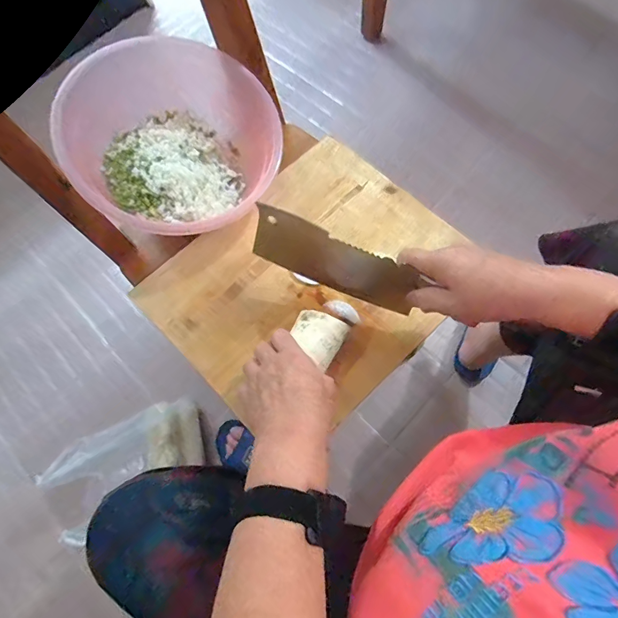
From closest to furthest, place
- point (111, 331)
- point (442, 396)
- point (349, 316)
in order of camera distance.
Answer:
point (349, 316) < point (442, 396) < point (111, 331)

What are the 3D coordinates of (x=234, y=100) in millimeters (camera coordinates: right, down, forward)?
(-109, -306, 601)

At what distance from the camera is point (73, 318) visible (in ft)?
3.335

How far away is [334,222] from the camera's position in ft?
1.802

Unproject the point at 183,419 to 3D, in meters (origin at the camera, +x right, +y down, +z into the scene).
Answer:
(-0.268, 0.235, 0.872)

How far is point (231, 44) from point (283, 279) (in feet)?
1.004

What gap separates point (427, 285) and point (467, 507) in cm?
19.2

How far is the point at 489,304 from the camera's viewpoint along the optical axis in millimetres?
347

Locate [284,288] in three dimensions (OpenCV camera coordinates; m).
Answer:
(-0.031, -0.026, 0.519)

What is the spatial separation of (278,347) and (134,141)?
360mm

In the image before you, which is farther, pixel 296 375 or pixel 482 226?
pixel 482 226

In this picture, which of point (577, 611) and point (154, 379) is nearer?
point (577, 611)

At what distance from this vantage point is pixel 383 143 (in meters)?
1.167

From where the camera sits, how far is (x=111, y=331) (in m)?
1.006

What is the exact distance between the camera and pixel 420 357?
36.36 inches

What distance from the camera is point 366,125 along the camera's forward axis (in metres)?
1.164

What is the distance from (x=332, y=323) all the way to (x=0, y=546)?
0.911 m

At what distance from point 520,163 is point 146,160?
3.558 ft

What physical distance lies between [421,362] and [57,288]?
3.007ft

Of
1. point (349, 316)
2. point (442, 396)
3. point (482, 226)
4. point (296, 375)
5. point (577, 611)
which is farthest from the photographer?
point (482, 226)

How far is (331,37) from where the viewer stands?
131.4 centimetres

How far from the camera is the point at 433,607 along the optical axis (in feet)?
0.731

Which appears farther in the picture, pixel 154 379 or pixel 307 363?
pixel 154 379
